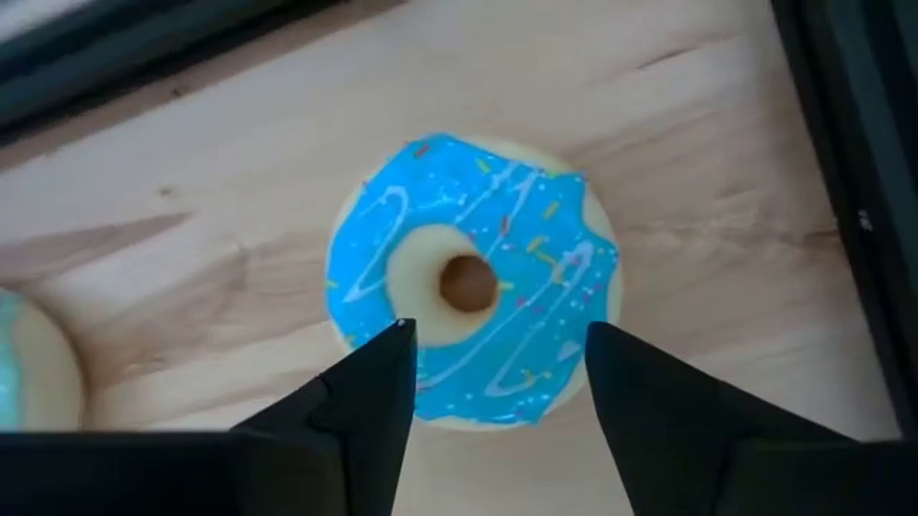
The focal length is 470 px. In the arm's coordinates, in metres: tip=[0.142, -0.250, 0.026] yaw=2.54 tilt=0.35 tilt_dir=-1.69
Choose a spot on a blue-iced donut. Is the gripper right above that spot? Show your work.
Blue-iced donut: at (474, 280)
Going straight down, the gripper lands at: (510, 328)
Error right in the picture ≈ -0.010 m
Error up in the picture ≈ 0.011 m
Picture right, in the arm's axes = (cos(yaw), sin(yaw)) = (cos(2.54), sin(2.54)) = (-0.824, 0.566)
Picture up, in the arm's axes = (-sin(yaw), cos(yaw)) = (-0.566, -0.824)
Move = error right × picture right + error up × picture up = -0.010 × (-0.824, 0.566) + 0.011 × (-0.566, -0.824) = (0.002, -0.015) m
New position = tip + move = (0.142, -0.250) + (0.002, -0.015) = (0.144, -0.265) m
Length of the move = √(0.002² + (-0.015)²) = 0.015 m
Lined up (within 0.02 m)? 0.015 < 0.02, so yes
